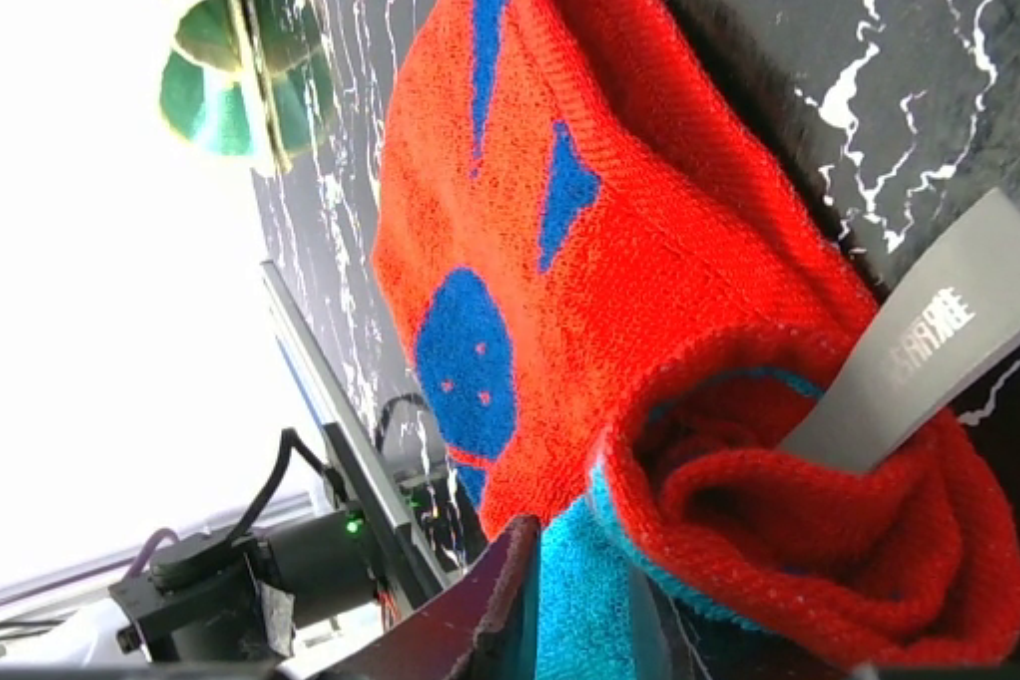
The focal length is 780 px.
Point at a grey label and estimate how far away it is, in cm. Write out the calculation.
Position in the image: (927, 353)
Edge pixels: (881, 307), (960, 392)
Span in the image = √((960 - 881)² + (392 - 307)²) = 116 px
Actual span ≈ 1.3 cm
Depth = focal length × actual span / span in the image = 780 × 1.3 / 116 = 8.7 cm
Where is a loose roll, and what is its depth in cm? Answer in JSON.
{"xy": [825, 525], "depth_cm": 9.5}
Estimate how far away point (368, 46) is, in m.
0.260
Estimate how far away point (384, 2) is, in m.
0.237
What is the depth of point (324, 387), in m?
0.526
